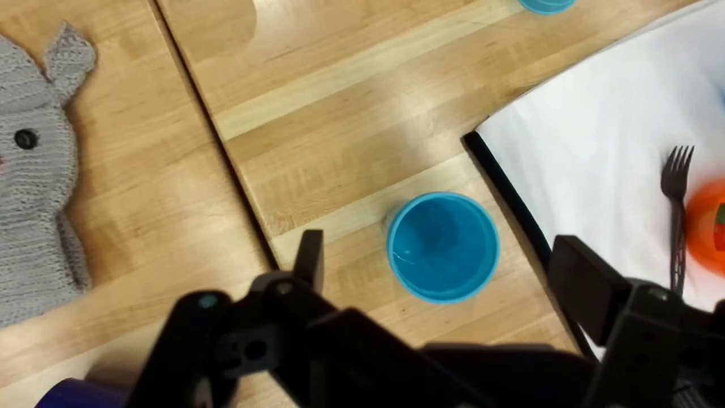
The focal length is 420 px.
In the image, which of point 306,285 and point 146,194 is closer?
point 306,285

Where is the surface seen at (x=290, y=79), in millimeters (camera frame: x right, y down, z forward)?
(-70, -121, 404)

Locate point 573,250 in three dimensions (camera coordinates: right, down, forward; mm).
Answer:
(73, 16, 144)

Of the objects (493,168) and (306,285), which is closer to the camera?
(306,285)

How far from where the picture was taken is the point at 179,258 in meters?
0.401

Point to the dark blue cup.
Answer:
(79, 394)

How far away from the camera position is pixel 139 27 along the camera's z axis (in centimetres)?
39.4

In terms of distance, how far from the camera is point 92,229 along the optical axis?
39.6 centimetres

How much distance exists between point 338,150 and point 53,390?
1.052 feet

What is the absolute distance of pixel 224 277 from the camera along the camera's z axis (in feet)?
1.321

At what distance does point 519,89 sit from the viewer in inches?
16.31

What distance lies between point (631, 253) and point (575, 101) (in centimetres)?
16.4

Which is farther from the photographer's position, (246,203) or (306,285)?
(246,203)

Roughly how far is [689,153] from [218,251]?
0.482 meters

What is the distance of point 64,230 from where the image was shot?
0.380m

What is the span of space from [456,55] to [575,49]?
0.121 m

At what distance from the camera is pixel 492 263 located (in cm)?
29.4

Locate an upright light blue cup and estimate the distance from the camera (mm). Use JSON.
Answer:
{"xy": [443, 249], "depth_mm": 386}

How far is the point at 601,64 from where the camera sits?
415 mm
